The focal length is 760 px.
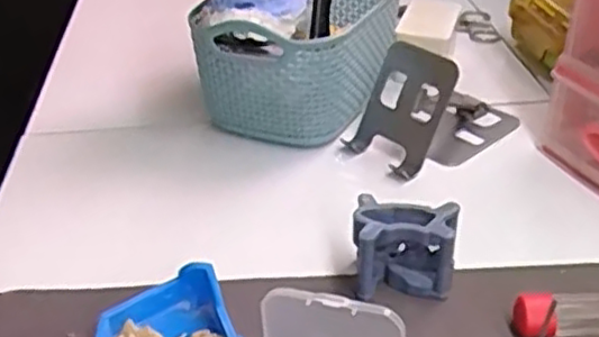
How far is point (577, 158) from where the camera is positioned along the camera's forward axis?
49.6 cm

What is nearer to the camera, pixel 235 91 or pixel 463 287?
pixel 463 287

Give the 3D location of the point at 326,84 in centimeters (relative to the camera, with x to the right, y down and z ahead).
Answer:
(1.8, -5.5, 50.2)

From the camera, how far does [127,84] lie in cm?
62.7

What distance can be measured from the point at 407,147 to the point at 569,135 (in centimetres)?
11.0

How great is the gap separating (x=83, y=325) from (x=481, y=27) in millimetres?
478

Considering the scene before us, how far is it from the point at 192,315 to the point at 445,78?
22.4 centimetres

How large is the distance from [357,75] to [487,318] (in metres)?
0.201

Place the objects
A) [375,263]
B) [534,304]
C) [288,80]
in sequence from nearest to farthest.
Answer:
[534,304]
[375,263]
[288,80]

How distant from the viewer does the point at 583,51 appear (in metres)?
0.477

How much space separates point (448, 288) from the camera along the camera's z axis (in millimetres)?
393

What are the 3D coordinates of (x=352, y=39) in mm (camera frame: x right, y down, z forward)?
(35, -86, 503)

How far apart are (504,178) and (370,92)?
0.110m

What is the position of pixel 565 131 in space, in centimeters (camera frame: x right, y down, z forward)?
(18.1, -2.5, 51.5)

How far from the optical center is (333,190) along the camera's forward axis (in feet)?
1.719

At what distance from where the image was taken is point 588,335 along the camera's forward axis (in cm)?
36.8

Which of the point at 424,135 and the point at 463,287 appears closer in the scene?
the point at 463,287

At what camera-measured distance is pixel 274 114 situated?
20.28 inches

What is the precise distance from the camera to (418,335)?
377mm

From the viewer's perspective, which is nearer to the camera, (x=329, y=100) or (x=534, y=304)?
(x=534, y=304)

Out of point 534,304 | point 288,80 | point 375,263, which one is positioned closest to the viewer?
point 534,304

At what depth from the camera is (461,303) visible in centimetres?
39.4

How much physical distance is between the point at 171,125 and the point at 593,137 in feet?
0.975
